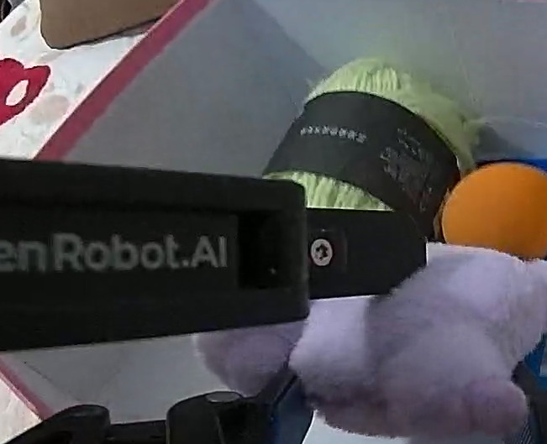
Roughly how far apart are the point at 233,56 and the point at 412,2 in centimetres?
9.5

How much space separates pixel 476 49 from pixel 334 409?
15.5 centimetres

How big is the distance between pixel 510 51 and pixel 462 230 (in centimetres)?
7.0

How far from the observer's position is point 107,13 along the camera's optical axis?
1.684 feet

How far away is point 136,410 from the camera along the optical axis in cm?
25.4

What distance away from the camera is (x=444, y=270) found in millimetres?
124

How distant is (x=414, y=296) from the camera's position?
0.120 meters

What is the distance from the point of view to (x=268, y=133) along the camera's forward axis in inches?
12.02

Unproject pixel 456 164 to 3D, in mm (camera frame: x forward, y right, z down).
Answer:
(227, 68, -22)

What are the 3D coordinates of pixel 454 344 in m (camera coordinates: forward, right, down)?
(0.113, 0.034, 0.023)

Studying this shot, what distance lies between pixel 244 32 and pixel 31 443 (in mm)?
235

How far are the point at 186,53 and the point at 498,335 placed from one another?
20.1 cm

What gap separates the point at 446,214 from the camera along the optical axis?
0.203 m

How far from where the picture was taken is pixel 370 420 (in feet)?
0.384

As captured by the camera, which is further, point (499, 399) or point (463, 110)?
point (463, 110)

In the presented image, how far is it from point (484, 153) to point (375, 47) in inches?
2.56

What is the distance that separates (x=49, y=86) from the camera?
0.534m

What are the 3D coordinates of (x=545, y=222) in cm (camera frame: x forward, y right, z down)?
(19.2, 8.8, 0.0)

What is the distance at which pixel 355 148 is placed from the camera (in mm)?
217

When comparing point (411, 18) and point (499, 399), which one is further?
point (411, 18)
